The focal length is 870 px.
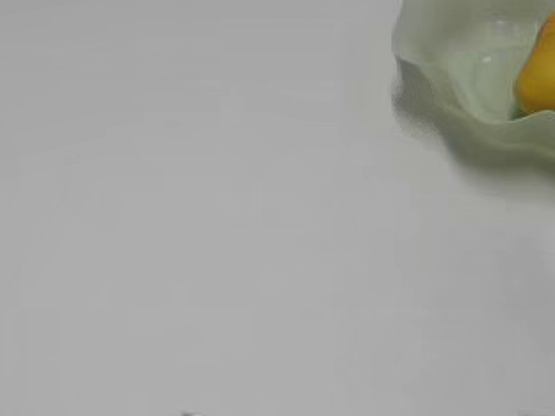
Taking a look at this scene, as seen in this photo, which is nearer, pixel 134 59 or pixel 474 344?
pixel 474 344

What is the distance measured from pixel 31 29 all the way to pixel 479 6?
0.307 metres

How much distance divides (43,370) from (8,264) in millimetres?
72

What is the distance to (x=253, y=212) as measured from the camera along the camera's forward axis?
0.492 meters

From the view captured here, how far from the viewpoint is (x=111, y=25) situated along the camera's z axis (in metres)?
0.613

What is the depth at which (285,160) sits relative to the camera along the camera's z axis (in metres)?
0.523

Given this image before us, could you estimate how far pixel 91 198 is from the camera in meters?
0.496

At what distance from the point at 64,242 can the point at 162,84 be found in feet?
0.474

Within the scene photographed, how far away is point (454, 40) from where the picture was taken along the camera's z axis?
1.977 ft

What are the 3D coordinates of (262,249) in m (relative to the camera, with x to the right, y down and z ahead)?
(-0.008, 0.023, 0.471)

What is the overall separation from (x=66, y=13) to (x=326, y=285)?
0.294 meters

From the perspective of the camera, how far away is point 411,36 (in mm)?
556

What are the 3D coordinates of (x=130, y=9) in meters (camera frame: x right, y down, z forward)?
(-0.102, -0.138, 0.628)

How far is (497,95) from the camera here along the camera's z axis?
57.4 centimetres

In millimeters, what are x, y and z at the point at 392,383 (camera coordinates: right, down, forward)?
(55, 84, 413)

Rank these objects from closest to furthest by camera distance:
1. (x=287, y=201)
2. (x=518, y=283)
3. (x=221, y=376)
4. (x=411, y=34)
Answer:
(x=221, y=376) < (x=518, y=283) < (x=287, y=201) < (x=411, y=34)

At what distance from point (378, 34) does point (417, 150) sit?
4.80 inches

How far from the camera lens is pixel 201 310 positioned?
0.441 meters

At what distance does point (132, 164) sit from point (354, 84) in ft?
0.521

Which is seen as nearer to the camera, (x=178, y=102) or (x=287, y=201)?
(x=287, y=201)

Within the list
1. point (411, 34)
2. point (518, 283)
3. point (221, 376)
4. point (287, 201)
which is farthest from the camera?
point (411, 34)

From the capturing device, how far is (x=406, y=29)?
55.1 cm

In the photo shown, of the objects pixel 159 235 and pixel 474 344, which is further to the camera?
pixel 159 235
